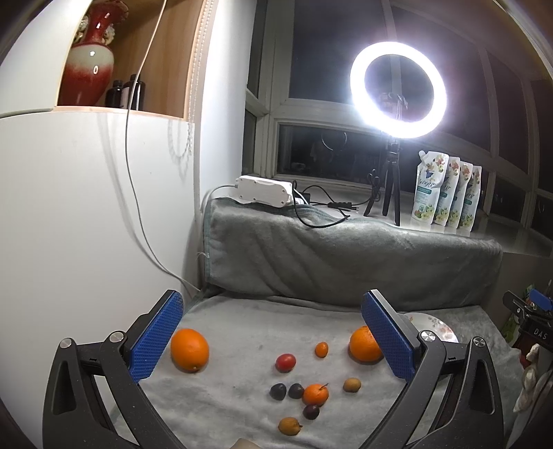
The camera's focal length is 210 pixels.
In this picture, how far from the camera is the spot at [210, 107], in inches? 15.9 inches
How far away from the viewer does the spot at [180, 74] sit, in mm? 321 millimeters
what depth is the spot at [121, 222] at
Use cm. 23.0 centimeters
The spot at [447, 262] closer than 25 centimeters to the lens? no
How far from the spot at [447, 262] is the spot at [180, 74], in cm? 72.6 centimeters
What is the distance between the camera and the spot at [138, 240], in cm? 26.7 centimeters
